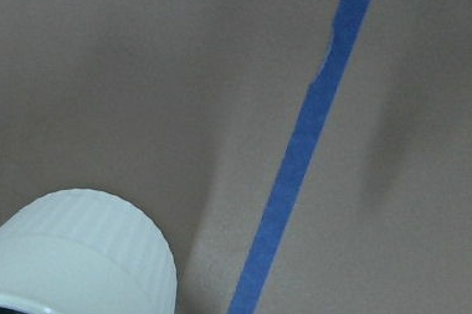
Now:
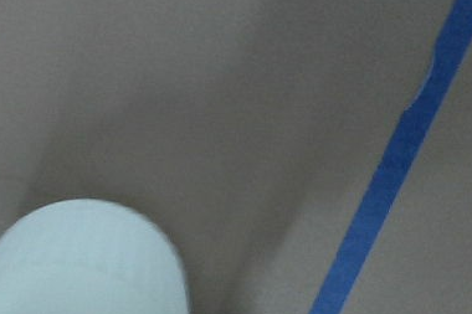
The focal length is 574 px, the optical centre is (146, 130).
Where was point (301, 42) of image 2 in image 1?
[215, 27]
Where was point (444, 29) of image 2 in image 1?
[339, 8]
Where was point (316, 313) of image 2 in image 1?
[247, 274]
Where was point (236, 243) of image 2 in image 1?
[171, 216]
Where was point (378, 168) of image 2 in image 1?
[292, 137]
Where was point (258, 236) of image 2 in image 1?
[191, 207]
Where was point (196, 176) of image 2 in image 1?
[130, 157]
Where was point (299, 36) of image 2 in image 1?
[214, 21]
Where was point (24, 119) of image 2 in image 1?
out of view
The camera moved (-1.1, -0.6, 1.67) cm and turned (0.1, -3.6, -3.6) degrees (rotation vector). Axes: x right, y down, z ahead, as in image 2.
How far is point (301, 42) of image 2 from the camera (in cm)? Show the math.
In image 1: (215, 27)
Lens distortion: small
Corrected for the turn = (215, 27) rotated by (-0.1, 3.6, 3.6) degrees = (258, 33)
Parallax in x = 258 - 301 = -43 px
Pixels from centre = 258 - 146 = 112 px
Depth = (focal length × move right - pixels from centre × move ahead) / parallax = (574 × (-1.1) - 112 × 1.67) / (-43) = (-631.4 - 187.04) / (-43) = -818.44 / (-43) = 19.0 cm
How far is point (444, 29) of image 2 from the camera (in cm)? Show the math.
In image 1: (339, 8)
Lens distortion: small
Corrected for the turn = (339, 8) rotated by (-0.1, 3.6, 3.6) degrees = (387, 20)
Parallax in x = 387 - 444 = -57 px
Pixels from centre = 387 - 146 = 241 px
Depth = (focal length × move right - pixels from centre × move ahead) / parallax = (574 × (-1.1) - 241 × 1.67) / (-57) = (-631.4 - 402.47) / (-57) = -1033.87 / (-57) = 18.1 cm
